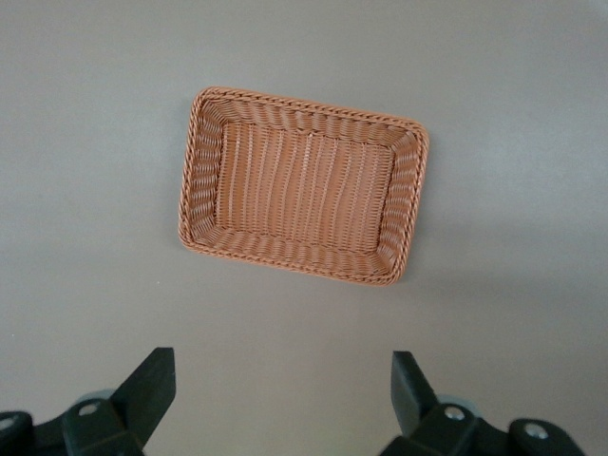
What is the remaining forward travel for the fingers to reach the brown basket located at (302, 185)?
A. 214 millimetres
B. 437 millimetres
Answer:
B
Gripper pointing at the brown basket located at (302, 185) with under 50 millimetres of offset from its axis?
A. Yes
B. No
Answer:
B
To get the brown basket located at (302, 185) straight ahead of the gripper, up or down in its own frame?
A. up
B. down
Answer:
A
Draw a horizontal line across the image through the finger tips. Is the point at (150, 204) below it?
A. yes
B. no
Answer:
B
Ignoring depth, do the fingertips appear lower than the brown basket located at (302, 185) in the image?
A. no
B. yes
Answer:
B
